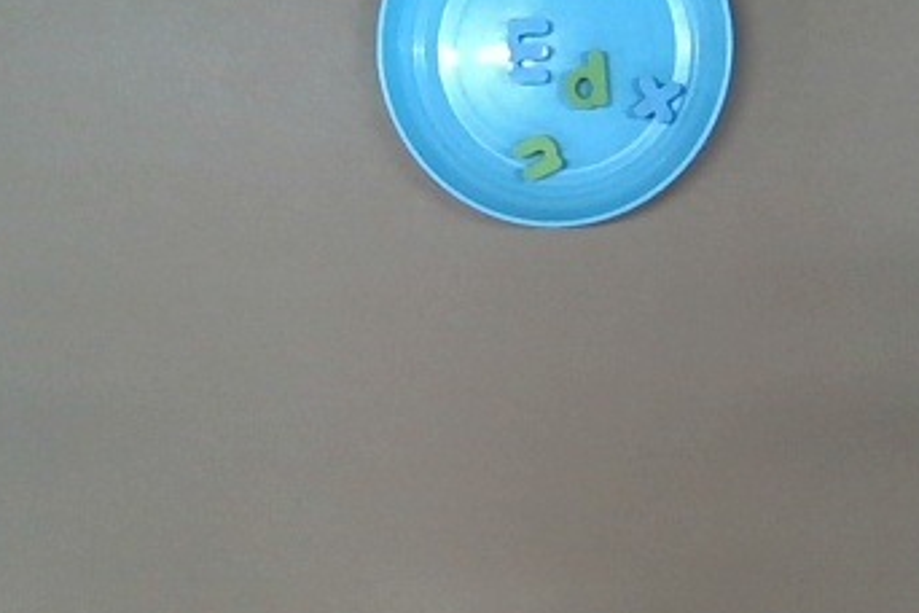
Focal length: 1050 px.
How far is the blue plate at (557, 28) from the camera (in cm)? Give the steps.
True size ~ 19.7 cm
Edge pixels: (380, 43), (732, 43)
Size in the image = 732 - 380 = 352 px
Distance from the camera = focal length * true size / size in the image = 1050 * 19.7 / 352 = 58.8 cm
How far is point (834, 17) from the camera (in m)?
0.590
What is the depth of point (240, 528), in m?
0.670
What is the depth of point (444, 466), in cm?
65.3
